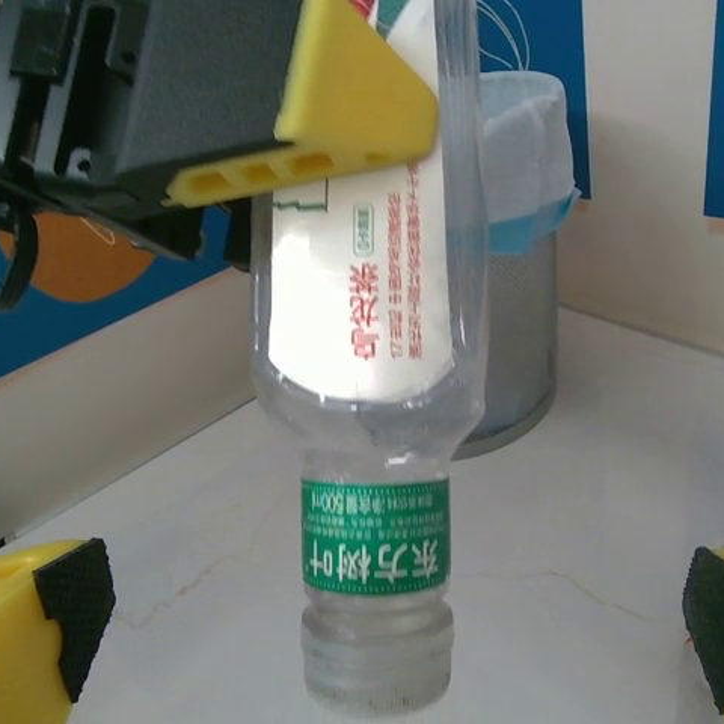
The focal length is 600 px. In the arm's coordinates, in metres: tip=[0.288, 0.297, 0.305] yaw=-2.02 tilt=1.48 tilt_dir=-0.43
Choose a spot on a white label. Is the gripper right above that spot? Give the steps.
White label: at (362, 287)
Spot straight below the gripper: below the picture
Offset right in the picture: about -0.003 m
Offset up in the picture: about 0.062 m
Picture right, in the arm's axes = (cos(yaw), sin(yaw)) = (cos(-2.02), sin(-2.02)) = (-0.434, -0.901)
Picture up, in the arm's axes = (-sin(yaw), cos(yaw)) = (0.901, -0.434)
Move = offset right * picture right + offset up * picture up = -0.003 * (-0.434, -0.901) + 0.062 * (0.901, -0.434) = (0.057, -0.024) m
Target = tip + move = (0.288, 0.297) + (0.057, -0.024) = (0.345, 0.273) m
Distance to move = sqrt(0.057^2 + (-0.024)^2) = 0.062 m
Lined up (within 0.02 m)? 0.062 >= 0.02, so no
